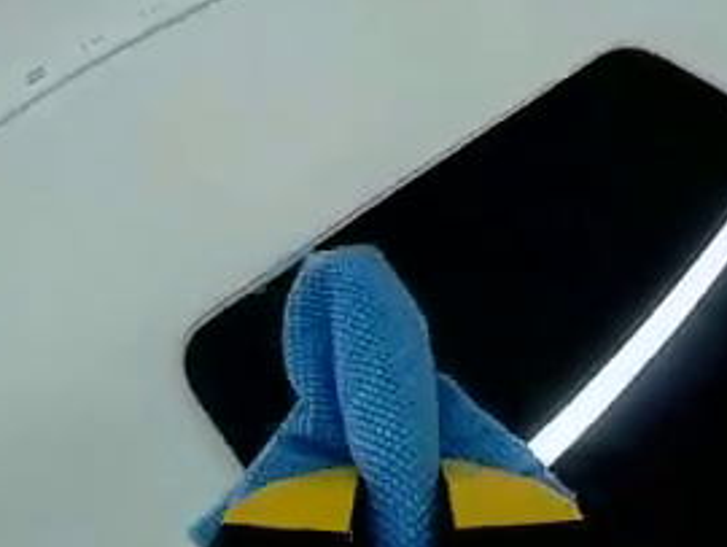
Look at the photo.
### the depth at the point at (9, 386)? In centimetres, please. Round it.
17cm.

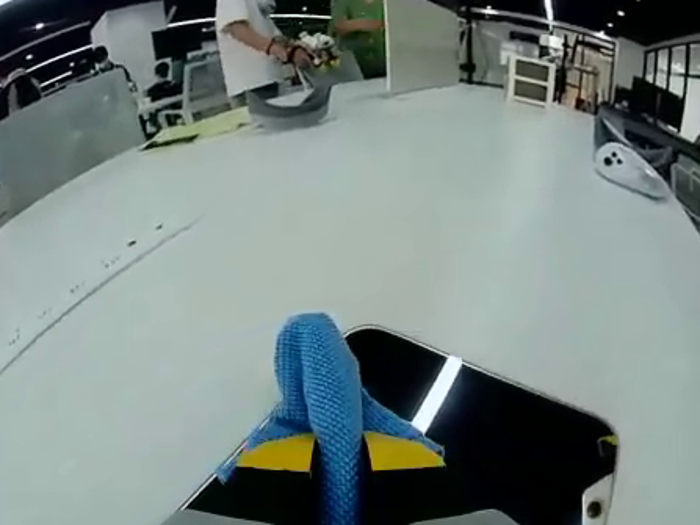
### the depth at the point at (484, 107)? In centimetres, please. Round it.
81cm.

